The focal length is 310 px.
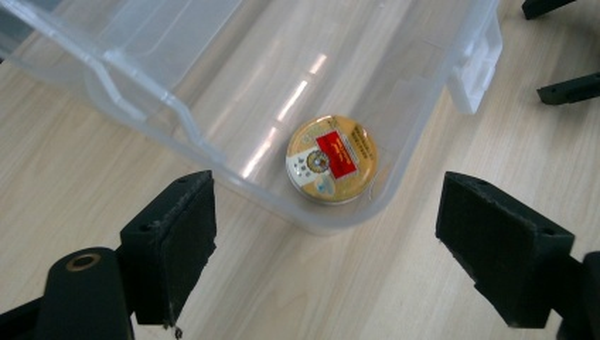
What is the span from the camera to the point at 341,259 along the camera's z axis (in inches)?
9.37

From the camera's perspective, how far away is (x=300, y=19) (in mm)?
308

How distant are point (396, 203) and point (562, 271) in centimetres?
18.6

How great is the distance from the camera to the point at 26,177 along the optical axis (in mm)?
265

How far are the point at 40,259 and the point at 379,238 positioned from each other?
0.272 metres

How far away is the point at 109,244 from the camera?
0.246 metres

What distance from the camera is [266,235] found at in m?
0.245

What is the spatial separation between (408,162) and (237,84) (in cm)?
17.0

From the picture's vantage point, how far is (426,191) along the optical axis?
0.832 feet

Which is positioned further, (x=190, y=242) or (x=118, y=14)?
(x=118, y=14)

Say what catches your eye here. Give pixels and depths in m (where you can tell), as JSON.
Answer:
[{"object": "glossy round tin", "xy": [333, 157], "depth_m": 0.236}, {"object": "clear smooth plastic bin", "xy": [177, 106]}]

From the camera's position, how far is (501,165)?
0.259m

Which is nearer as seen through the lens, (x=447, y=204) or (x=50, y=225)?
(x=447, y=204)

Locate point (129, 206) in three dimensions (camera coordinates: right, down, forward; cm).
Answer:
(-14.3, 3.0, 25.5)

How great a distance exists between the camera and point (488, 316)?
0.223 metres

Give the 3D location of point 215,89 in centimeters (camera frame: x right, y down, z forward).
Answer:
(-7.9, -7.5, 28.6)

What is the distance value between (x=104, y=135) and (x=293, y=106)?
0.569 ft
